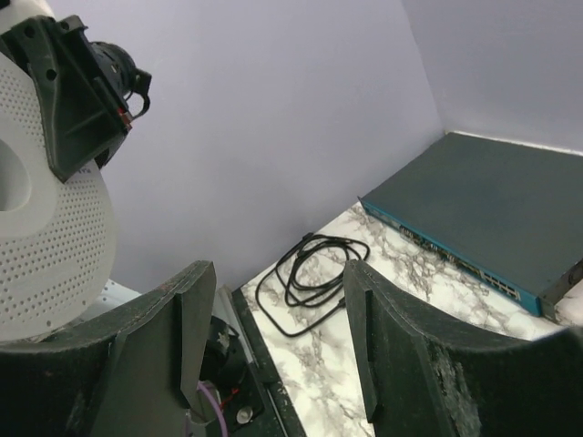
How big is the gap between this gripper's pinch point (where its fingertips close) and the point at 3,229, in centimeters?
16.1

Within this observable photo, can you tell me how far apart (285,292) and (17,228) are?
0.62m

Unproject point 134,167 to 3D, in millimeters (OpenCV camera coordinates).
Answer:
(-336, -111, 749)

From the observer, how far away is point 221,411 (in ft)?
2.05

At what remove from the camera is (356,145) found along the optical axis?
925 millimetres

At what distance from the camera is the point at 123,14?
649 millimetres

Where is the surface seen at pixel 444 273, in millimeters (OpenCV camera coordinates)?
(266, 93, 627)

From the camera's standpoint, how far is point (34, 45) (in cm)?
26.0

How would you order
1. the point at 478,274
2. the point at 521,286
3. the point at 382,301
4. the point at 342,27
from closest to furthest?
the point at 382,301 < the point at 521,286 < the point at 478,274 < the point at 342,27

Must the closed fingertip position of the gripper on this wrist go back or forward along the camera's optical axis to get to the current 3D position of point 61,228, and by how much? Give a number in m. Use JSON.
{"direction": "forward", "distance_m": 0.084}

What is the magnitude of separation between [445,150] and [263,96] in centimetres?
43.8

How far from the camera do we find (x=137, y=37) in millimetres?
670

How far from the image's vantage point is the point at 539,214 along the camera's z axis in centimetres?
56.7

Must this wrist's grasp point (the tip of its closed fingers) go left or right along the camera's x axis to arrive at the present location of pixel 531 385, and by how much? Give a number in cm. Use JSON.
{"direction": "right", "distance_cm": 3.1}

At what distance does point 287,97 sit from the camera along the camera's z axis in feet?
2.68

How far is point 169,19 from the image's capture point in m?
0.68

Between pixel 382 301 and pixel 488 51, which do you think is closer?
pixel 382 301

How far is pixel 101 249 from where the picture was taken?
25.8 centimetres

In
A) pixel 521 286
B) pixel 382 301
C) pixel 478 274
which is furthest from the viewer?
pixel 478 274

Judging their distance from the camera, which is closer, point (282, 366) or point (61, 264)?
point (61, 264)

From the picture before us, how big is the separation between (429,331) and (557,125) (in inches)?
32.73

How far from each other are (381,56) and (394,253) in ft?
1.60

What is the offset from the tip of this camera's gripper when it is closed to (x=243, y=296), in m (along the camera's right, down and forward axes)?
(-0.115, 0.163, 0.713)

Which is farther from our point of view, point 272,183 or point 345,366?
point 272,183

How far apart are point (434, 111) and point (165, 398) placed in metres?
1.04

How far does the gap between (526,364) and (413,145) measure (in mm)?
1023

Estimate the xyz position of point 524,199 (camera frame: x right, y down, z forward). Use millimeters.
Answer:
(393, -35, 605)
